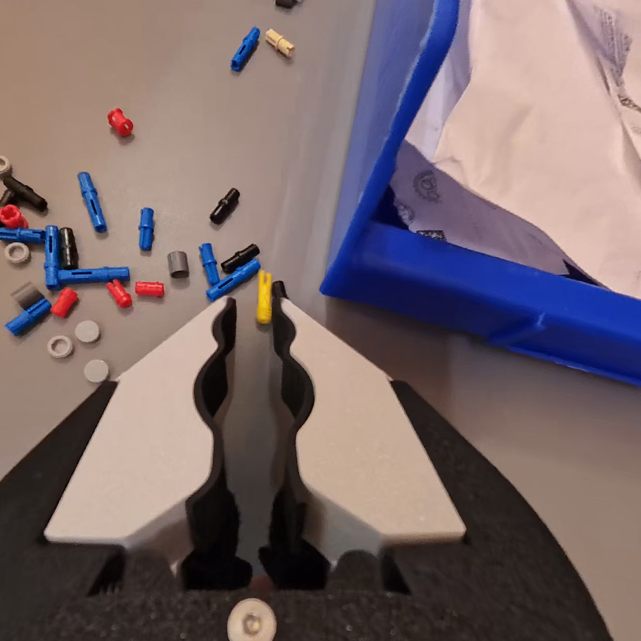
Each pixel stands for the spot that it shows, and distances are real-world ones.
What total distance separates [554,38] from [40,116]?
205 mm

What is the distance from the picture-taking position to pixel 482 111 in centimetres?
13.0

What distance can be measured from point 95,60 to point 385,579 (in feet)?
0.705

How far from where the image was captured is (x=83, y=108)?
16.1 centimetres

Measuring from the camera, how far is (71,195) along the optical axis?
0.148 m

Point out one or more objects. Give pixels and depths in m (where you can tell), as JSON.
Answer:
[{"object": "bright metal screw", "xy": [251, 626], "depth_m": 0.050}, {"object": "scattered pins", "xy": [89, 274], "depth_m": 0.136}, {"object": "blue bin", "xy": [510, 306], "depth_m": 0.130}, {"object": "yellow pin", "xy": [263, 304]}]

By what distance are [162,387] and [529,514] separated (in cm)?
7.4

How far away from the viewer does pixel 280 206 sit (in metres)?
0.175

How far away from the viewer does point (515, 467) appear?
169mm

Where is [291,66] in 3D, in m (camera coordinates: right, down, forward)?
(-0.016, -0.120, 0.201)

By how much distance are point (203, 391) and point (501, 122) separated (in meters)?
0.117

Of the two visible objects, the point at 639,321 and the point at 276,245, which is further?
the point at 276,245

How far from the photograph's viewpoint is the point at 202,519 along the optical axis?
0.067 meters

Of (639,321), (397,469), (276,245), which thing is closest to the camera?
(397,469)

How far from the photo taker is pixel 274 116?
18.9 centimetres

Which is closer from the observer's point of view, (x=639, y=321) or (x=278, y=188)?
(x=639, y=321)

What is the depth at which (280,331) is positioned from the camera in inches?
4.95

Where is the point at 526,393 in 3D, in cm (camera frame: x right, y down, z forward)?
(8.2, 3.1, 18.1)
